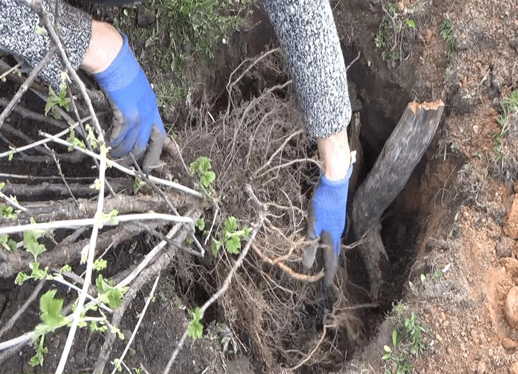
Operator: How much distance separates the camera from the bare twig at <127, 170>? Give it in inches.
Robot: 29.9 in
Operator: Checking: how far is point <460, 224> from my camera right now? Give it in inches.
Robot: 38.9 in
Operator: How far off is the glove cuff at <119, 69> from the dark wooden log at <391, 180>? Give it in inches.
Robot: 20.6 in
